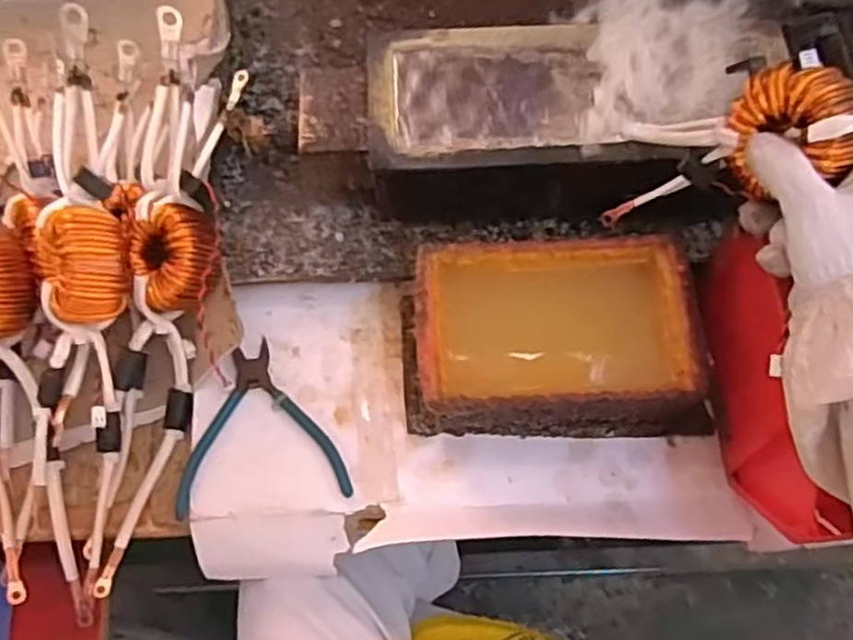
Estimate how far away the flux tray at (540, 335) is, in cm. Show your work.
Edge pixels: (405, 346), (703, 337)
Actual span parallel to the image plane ≈ 22.6 cm
Span in pixels = sqrt((703 - 405)^2 + (346 - 337)^2) = 298 px
Focal length ≈ 730 px
Depth = focal length * actual span / span in pixels = 730 * 22.6 / 298 = 55.4 cm
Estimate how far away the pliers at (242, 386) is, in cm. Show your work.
Edge pixels: (262, 339), (179, 519)
Actual span parallel to the image plane ≈ 15.2 cm
Span in pixels = sqrt((262 - 179)^2 + (519 - 339)^2) = 198 px
Depth = focal length * actual span / span in pixels = 730 * 15.2 / 198 = 56.0 cm
